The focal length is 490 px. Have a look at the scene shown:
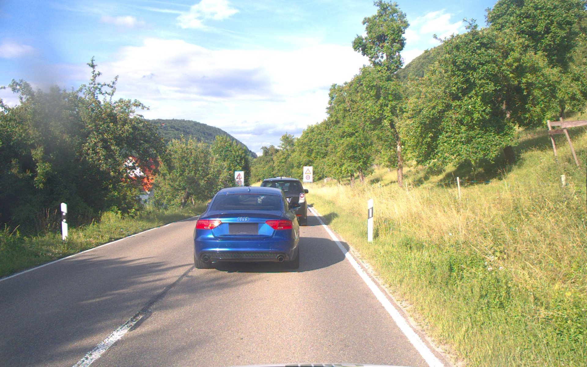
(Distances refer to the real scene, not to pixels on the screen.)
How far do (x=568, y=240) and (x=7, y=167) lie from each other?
14.7 m

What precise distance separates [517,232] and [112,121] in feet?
63.5

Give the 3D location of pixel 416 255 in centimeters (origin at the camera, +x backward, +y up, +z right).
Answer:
(-893, -130, 214)

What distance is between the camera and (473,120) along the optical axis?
21775mm

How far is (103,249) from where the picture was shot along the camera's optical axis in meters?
11.5

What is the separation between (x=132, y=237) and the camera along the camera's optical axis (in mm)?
14248

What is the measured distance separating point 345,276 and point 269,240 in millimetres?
1433

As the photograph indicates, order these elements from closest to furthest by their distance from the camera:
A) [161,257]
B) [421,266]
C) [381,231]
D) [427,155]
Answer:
1. [421,266]
2. [161,257]
3. [381,231]
4. [427,155]

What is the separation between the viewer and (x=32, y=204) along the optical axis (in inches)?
607

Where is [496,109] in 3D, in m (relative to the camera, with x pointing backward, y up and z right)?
(-21.82, 2.99, 8.78)

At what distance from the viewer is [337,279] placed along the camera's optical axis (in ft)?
25.4

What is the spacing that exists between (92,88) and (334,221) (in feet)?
41.4

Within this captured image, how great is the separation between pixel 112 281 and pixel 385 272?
4344 mm

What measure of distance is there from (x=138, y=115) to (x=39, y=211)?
1017 centimetres

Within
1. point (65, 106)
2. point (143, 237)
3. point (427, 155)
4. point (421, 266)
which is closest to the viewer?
point (421, 266)

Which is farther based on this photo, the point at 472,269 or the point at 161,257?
the point at 161,257

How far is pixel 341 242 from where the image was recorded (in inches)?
488

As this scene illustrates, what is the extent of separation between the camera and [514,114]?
866 inches

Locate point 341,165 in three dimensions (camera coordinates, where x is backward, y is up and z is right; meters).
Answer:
(-46.02, 1.30, 4.01)

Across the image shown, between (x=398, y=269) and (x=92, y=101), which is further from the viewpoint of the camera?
(x=92, y=101)

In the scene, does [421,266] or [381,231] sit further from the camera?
[381,231]

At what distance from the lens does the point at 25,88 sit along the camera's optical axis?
21.7 metres

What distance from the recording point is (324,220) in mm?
19942
